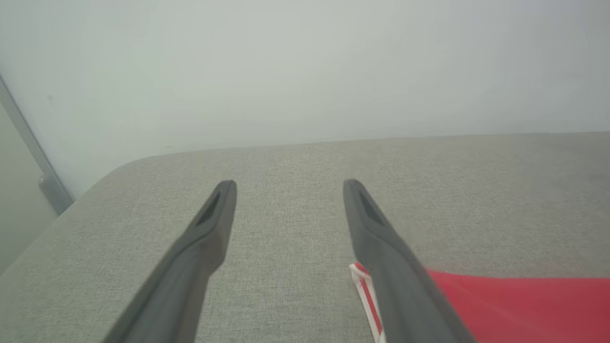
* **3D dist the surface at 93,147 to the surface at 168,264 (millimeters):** 780
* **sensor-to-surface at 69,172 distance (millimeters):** 706
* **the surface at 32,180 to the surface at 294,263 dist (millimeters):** 771
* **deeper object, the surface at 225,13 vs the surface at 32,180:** surface at 32,180
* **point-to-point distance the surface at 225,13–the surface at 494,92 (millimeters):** 587
